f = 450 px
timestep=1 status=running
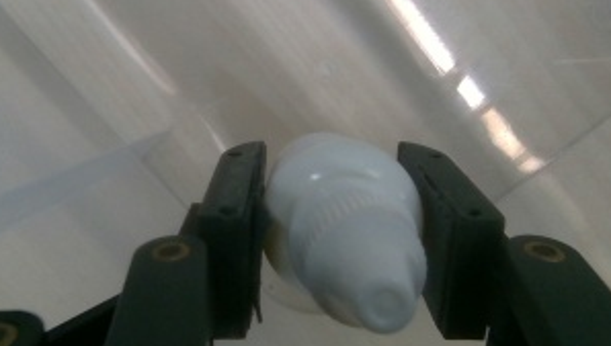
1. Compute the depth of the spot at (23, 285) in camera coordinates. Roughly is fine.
Maybe 7 inches.
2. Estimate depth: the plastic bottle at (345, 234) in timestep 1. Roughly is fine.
The depth is 3 inches.
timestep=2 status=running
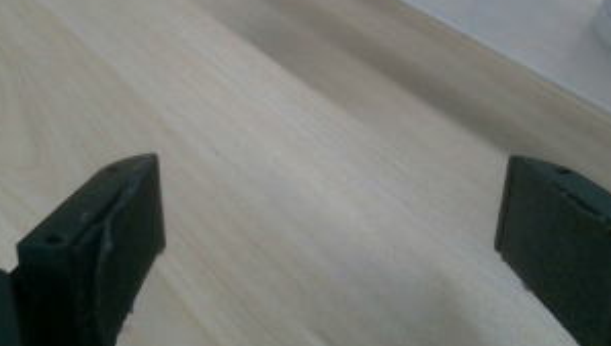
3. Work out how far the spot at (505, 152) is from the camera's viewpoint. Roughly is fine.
Maybe 6 inches.
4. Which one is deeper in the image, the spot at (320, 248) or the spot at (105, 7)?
I'd go with the spot at (105, 7).
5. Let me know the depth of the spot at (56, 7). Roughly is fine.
It's roughly 8 inches from the lens.
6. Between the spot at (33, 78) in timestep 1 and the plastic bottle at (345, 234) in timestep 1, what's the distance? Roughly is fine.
5 inches or so.
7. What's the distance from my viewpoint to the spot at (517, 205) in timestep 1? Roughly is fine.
Close to 6 inches.
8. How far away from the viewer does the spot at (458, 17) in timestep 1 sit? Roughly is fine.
6 inches, roughly.
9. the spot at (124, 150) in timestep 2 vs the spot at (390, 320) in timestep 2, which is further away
The spot at (124, 150) in timestep 2 is farther.
